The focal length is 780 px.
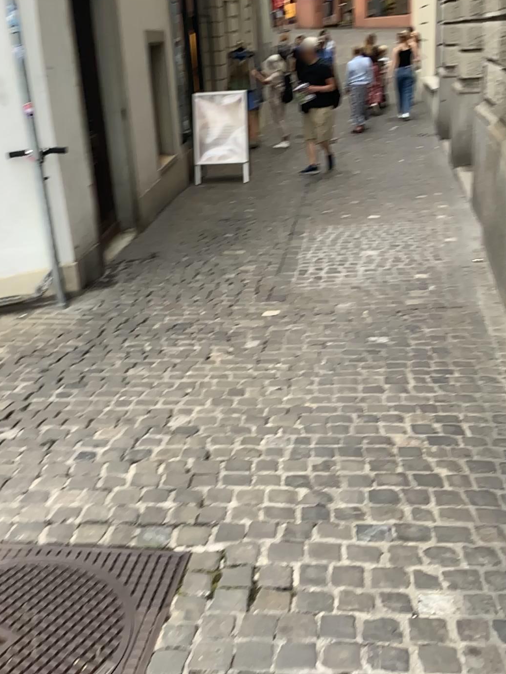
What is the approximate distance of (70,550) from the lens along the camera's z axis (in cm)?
231

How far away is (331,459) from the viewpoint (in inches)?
111

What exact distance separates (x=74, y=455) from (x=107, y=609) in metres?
0.96

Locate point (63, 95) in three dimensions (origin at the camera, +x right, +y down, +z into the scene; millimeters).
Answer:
(-1186, -1511, 4876)

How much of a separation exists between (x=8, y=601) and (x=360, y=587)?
3.09 ft

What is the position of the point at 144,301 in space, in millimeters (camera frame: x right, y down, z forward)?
(-678, -224, 4872)

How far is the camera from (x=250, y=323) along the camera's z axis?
4.40 meters

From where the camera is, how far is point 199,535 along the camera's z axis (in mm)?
2351

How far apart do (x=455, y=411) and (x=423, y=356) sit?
670 millimetres

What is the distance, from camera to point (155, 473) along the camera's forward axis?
9.04ft

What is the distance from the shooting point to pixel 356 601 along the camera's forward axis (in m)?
2.01

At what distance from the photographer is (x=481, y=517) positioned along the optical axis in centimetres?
238

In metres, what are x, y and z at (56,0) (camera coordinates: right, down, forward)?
(-1.21, -2.08, 4.80)

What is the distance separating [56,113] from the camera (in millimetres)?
4780

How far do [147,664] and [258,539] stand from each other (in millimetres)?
564

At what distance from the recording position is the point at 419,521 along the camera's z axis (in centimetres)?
237

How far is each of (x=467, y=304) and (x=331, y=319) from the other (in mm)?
815
